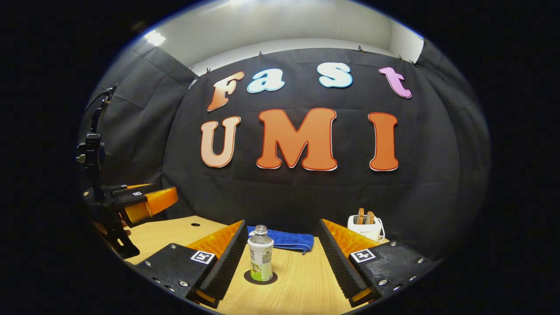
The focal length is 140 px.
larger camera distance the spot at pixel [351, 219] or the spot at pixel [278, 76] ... The spot at pixel [278, 76].
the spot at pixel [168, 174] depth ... 78.3 cm.
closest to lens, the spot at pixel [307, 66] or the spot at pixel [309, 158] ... The spot at pixel [309, 158].
